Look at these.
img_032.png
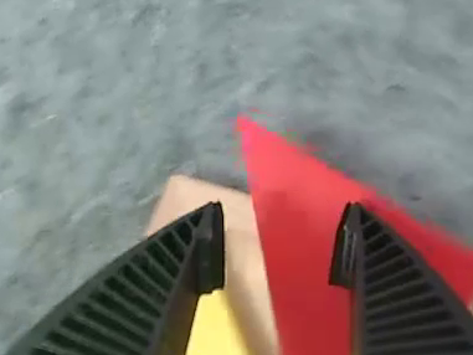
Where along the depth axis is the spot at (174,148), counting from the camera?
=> ~17.0 cm
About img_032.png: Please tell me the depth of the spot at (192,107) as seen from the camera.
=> ~17.1 cm
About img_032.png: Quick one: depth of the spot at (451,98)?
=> ~14.8 cm
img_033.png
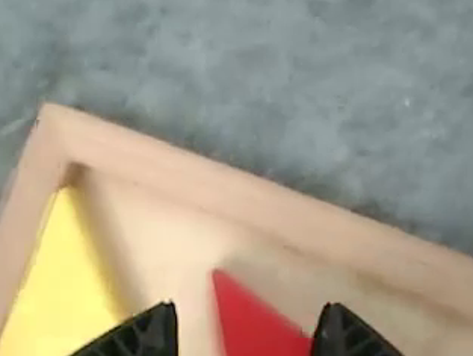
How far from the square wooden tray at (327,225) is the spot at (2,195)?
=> ~7.0 cm
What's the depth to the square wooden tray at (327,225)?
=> ~13.2 cm
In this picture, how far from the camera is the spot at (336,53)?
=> ~14.3 cm
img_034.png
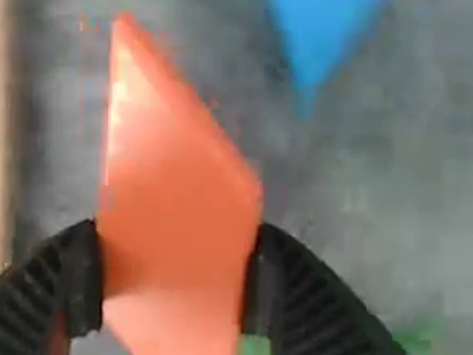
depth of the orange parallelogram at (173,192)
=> ~11.7 cm
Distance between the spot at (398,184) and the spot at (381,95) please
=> ~1.9 cm
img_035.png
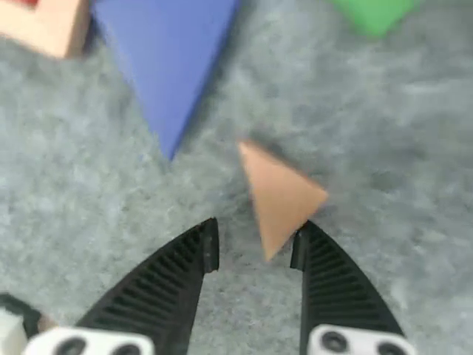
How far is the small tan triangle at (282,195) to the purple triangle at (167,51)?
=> ~5.9 cm
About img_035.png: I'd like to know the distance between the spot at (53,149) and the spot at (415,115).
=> ~12.1 cm
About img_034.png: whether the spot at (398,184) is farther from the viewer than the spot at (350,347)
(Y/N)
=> Y
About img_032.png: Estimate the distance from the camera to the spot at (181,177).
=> ~15.6 cm
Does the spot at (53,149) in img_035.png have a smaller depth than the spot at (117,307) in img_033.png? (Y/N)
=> Y
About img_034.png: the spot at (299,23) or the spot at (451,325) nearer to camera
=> the spot at (299,23)
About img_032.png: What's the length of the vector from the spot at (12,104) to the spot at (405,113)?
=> ~12.8 cm
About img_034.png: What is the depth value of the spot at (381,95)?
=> ~13.9 cm
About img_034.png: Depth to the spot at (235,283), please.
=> ~12.3 cm
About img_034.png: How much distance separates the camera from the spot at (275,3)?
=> ~12.3 cm
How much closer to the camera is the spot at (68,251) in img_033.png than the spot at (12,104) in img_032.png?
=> 5.4 cm
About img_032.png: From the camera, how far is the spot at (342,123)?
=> ~15.6 cm
